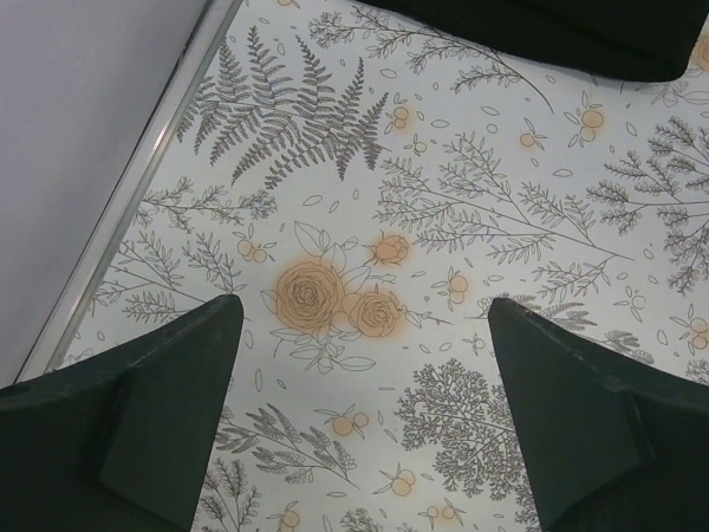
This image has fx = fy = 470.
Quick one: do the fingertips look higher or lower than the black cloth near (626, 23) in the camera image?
In the camera image, the fingertips appear lower than the black cloth near (626, 23).
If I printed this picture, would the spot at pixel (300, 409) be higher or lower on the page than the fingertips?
The spot at pixel (300, 409) is lower in the picture.
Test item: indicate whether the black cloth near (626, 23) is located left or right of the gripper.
Right, as far as I can tell.
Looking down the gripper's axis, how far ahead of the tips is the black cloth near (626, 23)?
19.1 cm forward.
